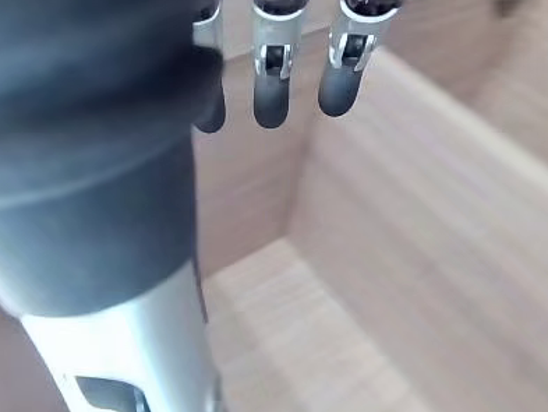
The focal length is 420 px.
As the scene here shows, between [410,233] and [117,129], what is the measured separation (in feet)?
1.065

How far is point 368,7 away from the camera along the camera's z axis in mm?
122

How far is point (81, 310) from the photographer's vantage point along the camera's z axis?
63mm

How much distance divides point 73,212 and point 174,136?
17 millimetres

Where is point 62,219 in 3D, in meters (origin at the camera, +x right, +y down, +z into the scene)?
(-0.028, 0.002, 0.052)

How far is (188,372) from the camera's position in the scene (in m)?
0.081

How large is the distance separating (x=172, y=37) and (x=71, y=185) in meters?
0.023

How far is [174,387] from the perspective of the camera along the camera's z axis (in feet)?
0.262

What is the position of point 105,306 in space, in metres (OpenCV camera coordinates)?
(-0.027, 0.016, 0.065)

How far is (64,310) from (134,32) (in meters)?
0.043

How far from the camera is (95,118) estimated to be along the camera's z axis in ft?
0.160

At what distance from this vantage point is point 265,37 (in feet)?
0.510

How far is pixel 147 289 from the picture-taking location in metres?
0.067

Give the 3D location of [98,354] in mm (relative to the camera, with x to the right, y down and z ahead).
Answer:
(-31, 26, 70)

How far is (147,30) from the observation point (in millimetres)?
50

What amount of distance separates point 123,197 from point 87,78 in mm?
16

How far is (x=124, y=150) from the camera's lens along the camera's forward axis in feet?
0.167

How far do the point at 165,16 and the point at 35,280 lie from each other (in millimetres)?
40
